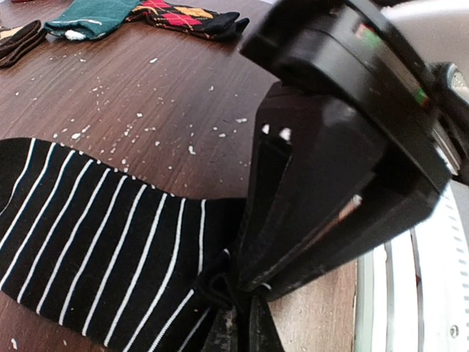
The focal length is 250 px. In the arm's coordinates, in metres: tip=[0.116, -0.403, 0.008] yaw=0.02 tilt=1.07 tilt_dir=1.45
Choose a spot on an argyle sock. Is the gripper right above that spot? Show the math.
Argyle sock: at (194, 21)
Going straight down, the gripper lands at: (240, 310)
Offset right in the image ≈ -0.060 m
Offset up in the image ≈ 0.274 m
Image right, in the arm's axes = (cos(yaw), sin(yaw)) = (cos(0.02), sin(0.02)) = (1.000, 0.020)
Image up, in the arm's axes = (-sin(yaw), cos(yaw)) = (-0.020, 1.000)
Move = offset right × image right + offset up × image up = -0.060 × (1.000, 0.020) + 0.274 × (-0.020, 1.000) = (-0.065, 0.273) m
Goal = tip + move = (0.116, -0.403) + (-0.065, 0.273) = (0.051, -0.130) m
Length of the move = √((-0.065)² + 0.273²) = 0.281 m
Lined up (within 0.02 m)? 0.281 ≥ 0.02, so no
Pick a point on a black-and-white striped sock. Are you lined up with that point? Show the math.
Black-and-white striped sock: at (105, 253)
Going straight down, the gripper lands at: (240, 310)
Offset right in the image ≈ -0.062 m
Offset up in the image ≈ 0.018 m
Image right, in the arm's axes = (cos(yaw), sin(yaw)) = (cos(0.02), sin(0.02)) = (1.000, 0.020)
Image up, in the arm's axes = (-sin(yaw), cos(yaw)) = (-0.020, 1.000)
Move = offset right × image right + offset up × image up = -0.062 × (1.000, 0.020) + 0.018 × (-0.020, 1.000) = (-0.062, 0.017) m
Goal = tip + move = (0.116, -0.403) + (-0.062, 0.017) = (0.054, -0.386) m
Length of the move = √((-0.062)² + 0.017²) = 0.064 m
Lined up (within 0.02 m)? 0.064 ≥ 0.02, so no
